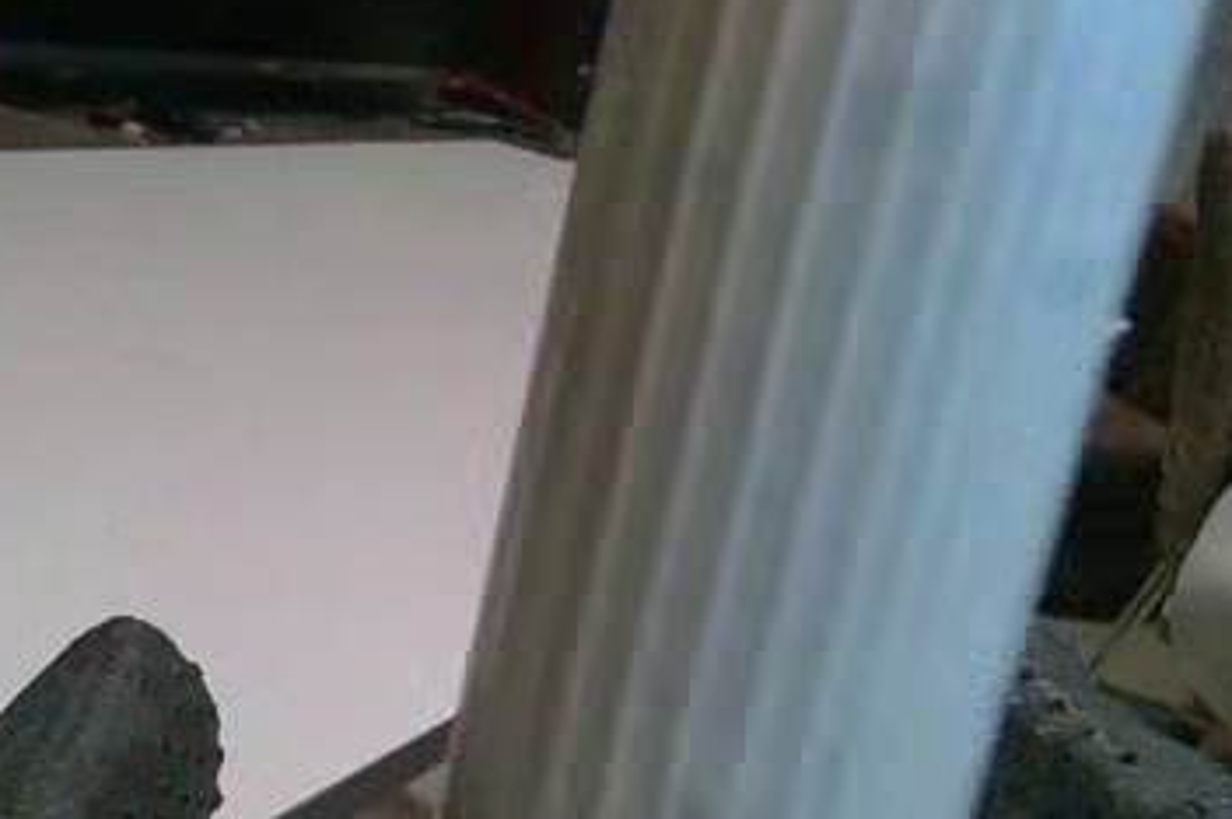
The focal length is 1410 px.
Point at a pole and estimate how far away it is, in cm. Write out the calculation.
Location: (799, 631)
Edge pixels: (498, 530), (1021, 643)
Size in pixels = √((1021 - 498)² + (643 - 530)²) = 535 px
Real size ≈ 2.6 cm
Depth = focal length · real size / size in pixels = 1410 · 2.6 / 535 = 6.9 cm
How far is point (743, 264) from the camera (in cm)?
6.0
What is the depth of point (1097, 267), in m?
0.061
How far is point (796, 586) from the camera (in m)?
0.063
